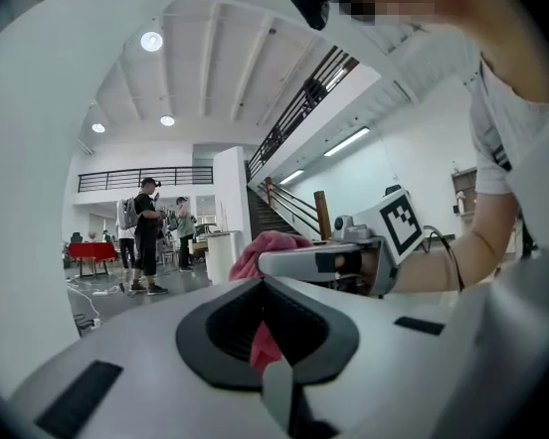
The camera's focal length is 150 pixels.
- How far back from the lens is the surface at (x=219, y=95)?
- approximately 4471 millimetres
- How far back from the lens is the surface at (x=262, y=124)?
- approximately 6592 millimetres
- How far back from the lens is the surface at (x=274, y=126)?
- approximately 4095 millimetres
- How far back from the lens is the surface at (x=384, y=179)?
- approximately 2662 millimetres
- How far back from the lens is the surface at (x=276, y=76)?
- approximately 4057 millimetres
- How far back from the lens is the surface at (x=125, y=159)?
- approximately 3993 millimetres
